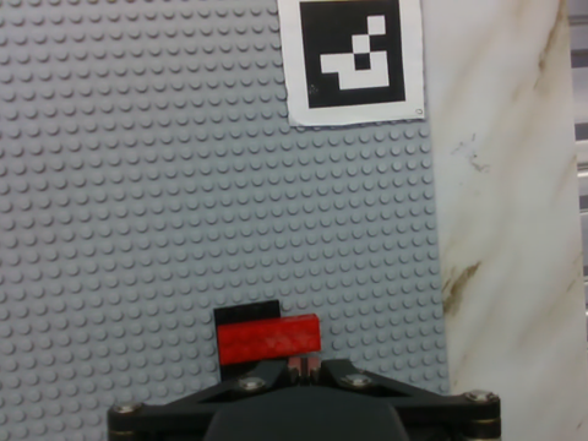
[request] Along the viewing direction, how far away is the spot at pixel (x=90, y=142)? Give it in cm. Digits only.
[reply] 25.5
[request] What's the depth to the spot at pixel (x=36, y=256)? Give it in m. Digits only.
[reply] 0.256
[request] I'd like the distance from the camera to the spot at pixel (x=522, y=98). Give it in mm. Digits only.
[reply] 293
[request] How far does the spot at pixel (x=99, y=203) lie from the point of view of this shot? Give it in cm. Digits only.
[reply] 25.9
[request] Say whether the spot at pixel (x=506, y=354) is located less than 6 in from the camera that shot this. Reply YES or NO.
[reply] NO
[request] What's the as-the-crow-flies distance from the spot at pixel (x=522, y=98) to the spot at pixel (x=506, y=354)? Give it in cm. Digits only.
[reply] 14.1
